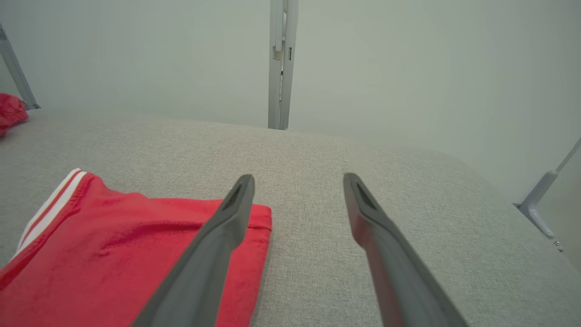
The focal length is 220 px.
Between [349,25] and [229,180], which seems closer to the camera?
[229,180]

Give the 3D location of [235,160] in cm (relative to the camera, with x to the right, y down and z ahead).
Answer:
(-8.3, -0.3, 34.6)

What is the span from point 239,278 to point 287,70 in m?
0.607

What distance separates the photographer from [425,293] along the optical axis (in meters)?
0.057

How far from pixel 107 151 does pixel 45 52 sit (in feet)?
2.393

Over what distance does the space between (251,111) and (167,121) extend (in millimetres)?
331

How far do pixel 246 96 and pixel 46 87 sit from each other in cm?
74.2

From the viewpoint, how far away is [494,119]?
26.72 inches

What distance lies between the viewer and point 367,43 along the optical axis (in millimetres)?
599

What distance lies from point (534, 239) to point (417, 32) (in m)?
0.525

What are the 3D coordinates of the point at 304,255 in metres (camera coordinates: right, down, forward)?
(0.015, 0.093, 0.224)

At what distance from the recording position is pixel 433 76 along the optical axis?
62.5 cm

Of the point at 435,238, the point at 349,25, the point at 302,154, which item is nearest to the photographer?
the point at 435,238

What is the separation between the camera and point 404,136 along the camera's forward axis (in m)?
0.738

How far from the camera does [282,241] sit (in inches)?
9.20

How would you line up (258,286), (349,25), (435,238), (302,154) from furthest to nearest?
(349,25)
(302,154)
(435,238)
(258,286)

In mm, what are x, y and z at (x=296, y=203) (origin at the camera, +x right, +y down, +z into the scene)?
(9, 52, 280)

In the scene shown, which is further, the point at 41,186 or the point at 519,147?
the point at 519,147

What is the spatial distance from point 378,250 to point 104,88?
38.95 inches

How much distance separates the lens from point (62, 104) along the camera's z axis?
31.30 inches

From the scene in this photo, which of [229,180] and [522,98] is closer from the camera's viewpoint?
[229,180]

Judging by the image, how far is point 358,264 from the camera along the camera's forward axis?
222mm

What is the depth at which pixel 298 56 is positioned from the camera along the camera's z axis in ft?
2.114
